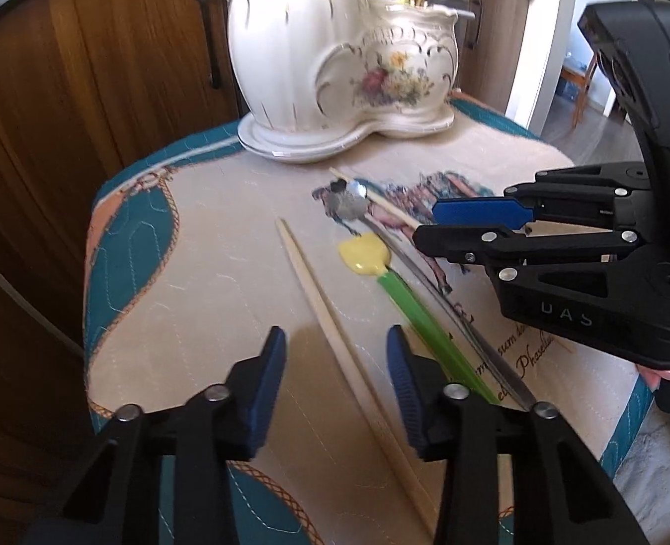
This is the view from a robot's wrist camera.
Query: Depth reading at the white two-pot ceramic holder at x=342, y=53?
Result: 0.141 meters
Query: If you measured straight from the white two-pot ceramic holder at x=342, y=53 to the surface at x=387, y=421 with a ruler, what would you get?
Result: 0.187 meters
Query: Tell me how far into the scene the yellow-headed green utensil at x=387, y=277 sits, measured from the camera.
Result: 0.155 meters
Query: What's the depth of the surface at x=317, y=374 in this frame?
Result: 0.126 meters
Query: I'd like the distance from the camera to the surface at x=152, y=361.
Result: 0.124 meters
